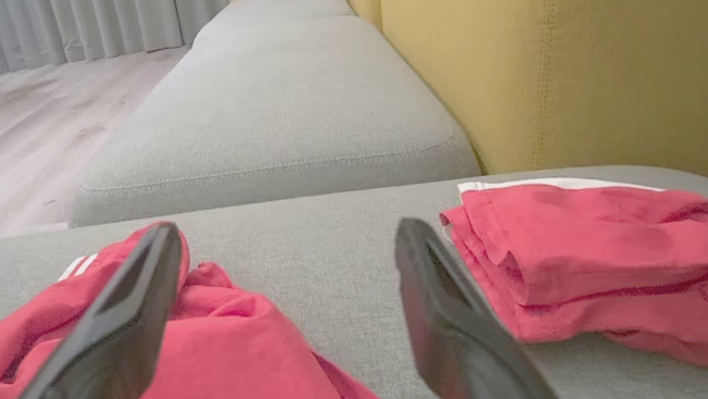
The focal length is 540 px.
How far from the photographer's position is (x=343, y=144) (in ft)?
2.303

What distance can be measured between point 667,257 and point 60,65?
418.1 centimetres

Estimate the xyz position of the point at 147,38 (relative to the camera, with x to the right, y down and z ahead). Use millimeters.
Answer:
(-1486, -1160, 3672)

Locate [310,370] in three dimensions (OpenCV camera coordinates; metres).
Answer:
(-0.020, 0.077, 0.242)

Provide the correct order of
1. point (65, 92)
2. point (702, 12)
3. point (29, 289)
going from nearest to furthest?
point (29, 289), point (702, 12), point (65, 92)

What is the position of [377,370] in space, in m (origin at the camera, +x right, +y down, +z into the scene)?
(0.012, 0.091, 0.291)

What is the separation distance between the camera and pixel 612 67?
59.3 cm

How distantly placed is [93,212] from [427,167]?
0.440 m

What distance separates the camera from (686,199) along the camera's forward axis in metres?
0.369

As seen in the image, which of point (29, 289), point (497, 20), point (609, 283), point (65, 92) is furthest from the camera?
point (65, 92)

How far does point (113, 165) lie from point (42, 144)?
1.559 metres

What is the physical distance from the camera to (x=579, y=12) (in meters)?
0.571

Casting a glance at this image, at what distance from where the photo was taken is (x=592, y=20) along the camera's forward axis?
1.879 ft

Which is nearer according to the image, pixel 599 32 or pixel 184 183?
pixel 599 32

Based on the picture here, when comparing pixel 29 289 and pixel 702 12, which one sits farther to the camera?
pixel 702 12

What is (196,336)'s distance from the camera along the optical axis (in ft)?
0.813

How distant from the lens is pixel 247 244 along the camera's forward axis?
420 millimetres

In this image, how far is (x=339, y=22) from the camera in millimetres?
1496

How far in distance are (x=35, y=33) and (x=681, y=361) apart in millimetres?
4269

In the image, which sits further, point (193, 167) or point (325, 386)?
point (193, 167)

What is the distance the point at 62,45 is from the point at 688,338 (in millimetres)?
4196

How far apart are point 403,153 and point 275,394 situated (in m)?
0.497

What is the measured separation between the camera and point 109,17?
11.717 ft
